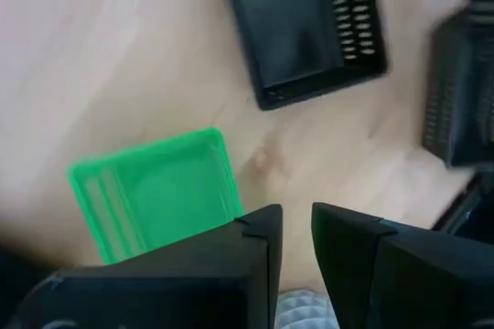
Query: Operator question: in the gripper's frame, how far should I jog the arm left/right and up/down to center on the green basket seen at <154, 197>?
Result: left by 0.122 m / down by 0.073 m
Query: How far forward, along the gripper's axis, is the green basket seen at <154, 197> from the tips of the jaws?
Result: 0.169 m
